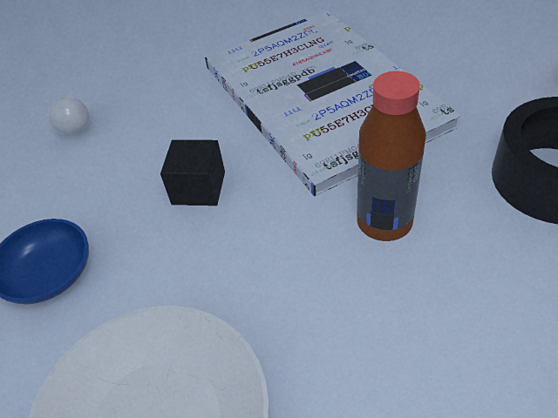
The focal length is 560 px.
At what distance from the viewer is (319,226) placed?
469mm

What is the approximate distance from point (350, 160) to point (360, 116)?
0.061 m

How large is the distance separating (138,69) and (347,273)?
0.369m

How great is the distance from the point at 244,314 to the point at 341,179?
0.155 metres

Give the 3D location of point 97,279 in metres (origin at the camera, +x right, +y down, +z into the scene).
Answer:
(-0.148, 0.057, 0.454)

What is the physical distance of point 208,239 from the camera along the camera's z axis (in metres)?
0.471

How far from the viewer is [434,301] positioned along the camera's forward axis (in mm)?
413

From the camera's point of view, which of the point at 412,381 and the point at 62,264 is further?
the point at 62,264

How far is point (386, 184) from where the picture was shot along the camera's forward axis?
0.402 meters

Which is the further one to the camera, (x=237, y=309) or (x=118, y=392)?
(x=237, y=309)

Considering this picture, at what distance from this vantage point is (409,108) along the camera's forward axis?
0.362m

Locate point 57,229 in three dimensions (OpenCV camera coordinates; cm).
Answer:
(-18.9, 1.7, 47.4)

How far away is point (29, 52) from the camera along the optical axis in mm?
689

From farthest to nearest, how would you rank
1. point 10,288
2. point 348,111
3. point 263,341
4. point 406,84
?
1. point 348,111
2. point 10,288
3. point 263,341
4. point 406,84

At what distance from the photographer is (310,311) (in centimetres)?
41.7

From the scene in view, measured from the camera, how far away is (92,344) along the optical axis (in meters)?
0.391

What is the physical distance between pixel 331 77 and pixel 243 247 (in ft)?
0.724
